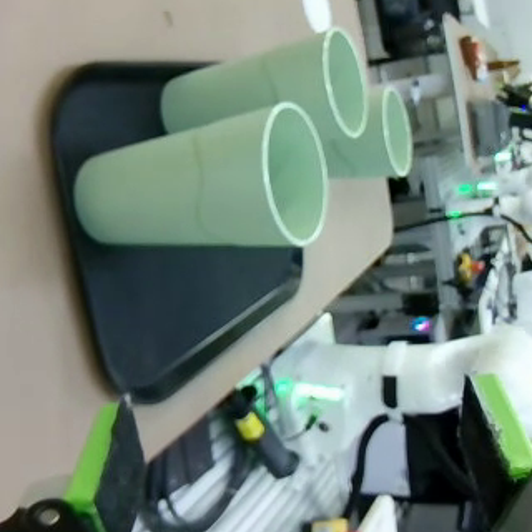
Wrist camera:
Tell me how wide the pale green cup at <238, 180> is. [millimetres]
Maybe 71 mm.
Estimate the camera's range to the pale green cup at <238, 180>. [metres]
The camera is 0.332 m from the pale green cup at <238, 180>.
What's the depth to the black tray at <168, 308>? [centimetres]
49.0 cm.
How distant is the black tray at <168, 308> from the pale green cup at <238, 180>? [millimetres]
Approximately 201 mm.
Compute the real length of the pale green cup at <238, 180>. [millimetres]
Around 172 mm long.
